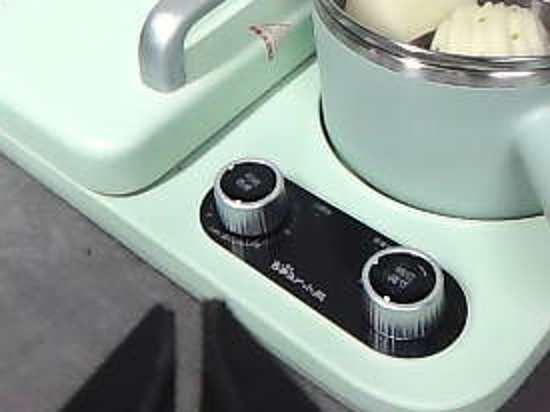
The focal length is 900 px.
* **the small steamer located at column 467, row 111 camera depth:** 36.8cm.
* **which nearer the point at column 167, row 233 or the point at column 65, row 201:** The point at column 167, row 233.
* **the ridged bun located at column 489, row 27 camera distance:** 40.9cm.
